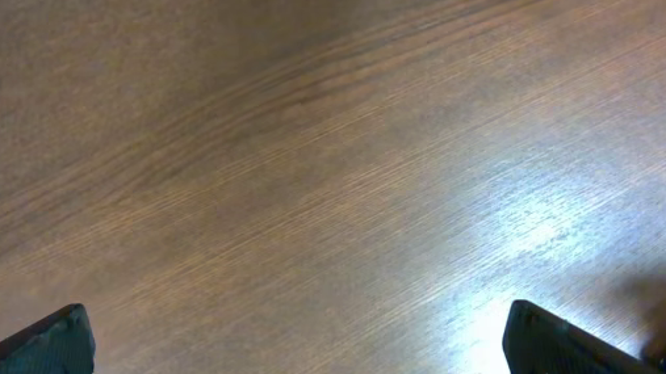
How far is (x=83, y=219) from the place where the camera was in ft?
0.881

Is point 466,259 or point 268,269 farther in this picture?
point 466,259

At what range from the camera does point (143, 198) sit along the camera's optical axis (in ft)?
0.918

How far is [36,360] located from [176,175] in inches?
8.82

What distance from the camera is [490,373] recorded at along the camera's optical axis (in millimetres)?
343

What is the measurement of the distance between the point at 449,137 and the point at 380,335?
0.530 ft

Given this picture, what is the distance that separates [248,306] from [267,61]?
176mm

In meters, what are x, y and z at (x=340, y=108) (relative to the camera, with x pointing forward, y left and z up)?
(0.321, -0.005, 0.059)

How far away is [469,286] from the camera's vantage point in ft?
1.122

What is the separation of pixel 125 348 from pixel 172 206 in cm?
9.7

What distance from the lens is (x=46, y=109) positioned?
10.46 inches

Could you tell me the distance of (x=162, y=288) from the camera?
0.919ft

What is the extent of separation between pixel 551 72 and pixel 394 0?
0.151m

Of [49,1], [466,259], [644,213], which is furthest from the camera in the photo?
[644,213]

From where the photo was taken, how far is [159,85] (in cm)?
28.6

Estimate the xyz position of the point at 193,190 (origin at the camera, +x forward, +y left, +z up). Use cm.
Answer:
(28.9, 9.6, -0.3)

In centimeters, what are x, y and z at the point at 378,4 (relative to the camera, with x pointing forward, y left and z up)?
(33.4, -3.6, 14.4)

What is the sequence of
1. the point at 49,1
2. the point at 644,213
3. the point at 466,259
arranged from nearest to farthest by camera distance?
1. the point at 49,1
2. the point at 466,259
3. the point at 644,213

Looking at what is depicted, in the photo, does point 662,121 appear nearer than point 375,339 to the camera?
No

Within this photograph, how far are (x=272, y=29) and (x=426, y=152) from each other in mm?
150

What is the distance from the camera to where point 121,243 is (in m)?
0.274

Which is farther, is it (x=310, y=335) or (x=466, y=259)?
(x=466, y=259)

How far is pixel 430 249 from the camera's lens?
335 millimetres
